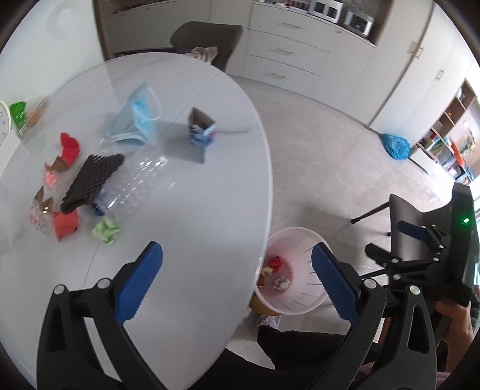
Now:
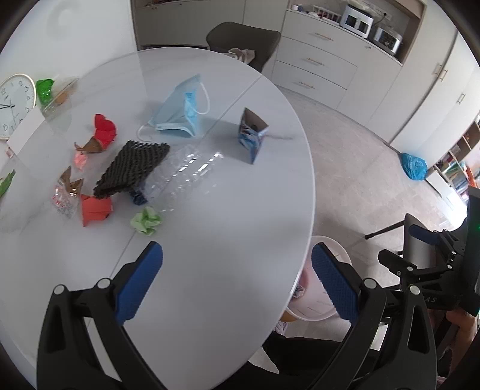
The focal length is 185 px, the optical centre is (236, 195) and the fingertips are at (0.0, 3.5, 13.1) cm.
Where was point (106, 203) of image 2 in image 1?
[74, 217]
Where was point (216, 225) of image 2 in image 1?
[167, 228]
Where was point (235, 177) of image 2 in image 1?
[185, 179]
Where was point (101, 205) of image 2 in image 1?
[70, 219]
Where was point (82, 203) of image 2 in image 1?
[54, 220]
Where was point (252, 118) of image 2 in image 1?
[200, 117]
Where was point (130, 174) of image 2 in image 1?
[86, 189]
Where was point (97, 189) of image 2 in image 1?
[63, 205]
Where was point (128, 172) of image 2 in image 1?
[85, 187]
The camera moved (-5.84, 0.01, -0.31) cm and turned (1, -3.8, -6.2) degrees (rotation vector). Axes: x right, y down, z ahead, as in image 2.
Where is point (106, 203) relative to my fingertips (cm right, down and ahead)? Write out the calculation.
Same point in image 1: (74, 217)
Lens distortion: too large to triangulate
Depth by eye ≈ 24.1 cm
Right of the camera ≈ -20.6 cm
Down from the camera ≈ 1.3 cm
From the fingertips = (right, down, depth) − fingertips = (-20.6, 1.3, 24.1) − (0.0, 3.5, 13.1) = (-20.6, -2.2, 11.0) cm
Between the fingers? no
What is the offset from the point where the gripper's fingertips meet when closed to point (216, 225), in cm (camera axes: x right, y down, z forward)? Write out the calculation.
Same point in image 1: (167, 228)
Lens distortion: too large to triangulate
Depth by eye ≈ 26.5 cm
Right of the camera = (x − centre x) × depth / focal length = (216 − 236) × 26.5 / 185 = -2.9 cm
Down from the camera = (y − centre y) × depth / focal length = (225 − 195) × 26.5 / 185 = 4.3 cm
From the fingertips = (right, down, depth) − fingertips = (-2.9, 4.3, 26.5) − (0.0, 3.5, 13.1) = (-2.9, 0.8, 13.4) cm
Between the fingers? no
